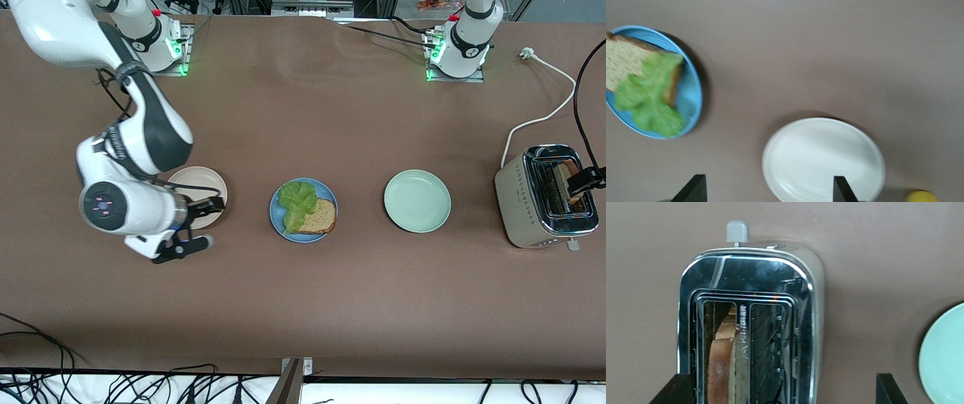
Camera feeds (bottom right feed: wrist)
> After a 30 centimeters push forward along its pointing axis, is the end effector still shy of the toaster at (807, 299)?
no
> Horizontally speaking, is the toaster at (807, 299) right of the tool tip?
yes
